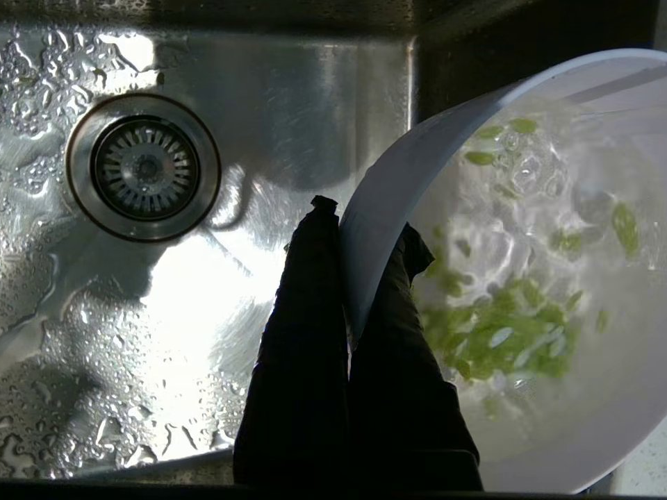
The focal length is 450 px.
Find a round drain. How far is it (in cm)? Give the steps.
Location: (142, 157)
Edges: (68, 167), (219, 167)
Span in the image = 219 − 68 = 151 px
Actual span ≈ 11.6 cm
Depth = focal length × actual span ÷ span in the image = 450 × 11.6 ÷ 151 = 34.6 cm
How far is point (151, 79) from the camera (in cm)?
34.9
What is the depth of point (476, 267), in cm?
15.5
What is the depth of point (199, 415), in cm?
42.5
